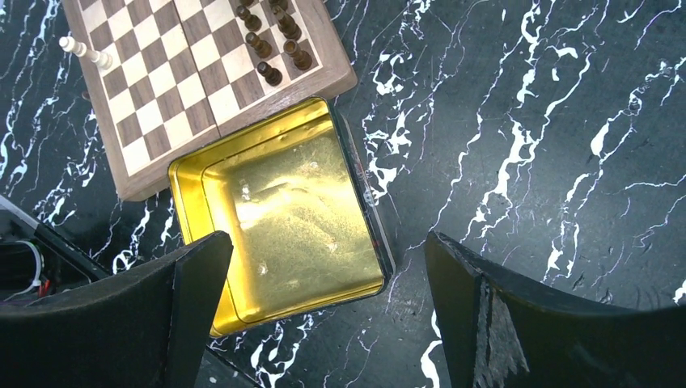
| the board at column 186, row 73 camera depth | 0.36 meters |
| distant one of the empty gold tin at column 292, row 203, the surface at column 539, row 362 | The empty gold tin at column 292, row 203 |
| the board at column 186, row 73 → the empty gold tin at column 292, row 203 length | 0.18 meters |
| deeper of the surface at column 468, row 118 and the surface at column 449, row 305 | The surface at column 468, row 118 |
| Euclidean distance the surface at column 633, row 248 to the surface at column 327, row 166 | 0.26 meters |
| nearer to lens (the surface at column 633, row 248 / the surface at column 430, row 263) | The surface at column 430, row 263 |
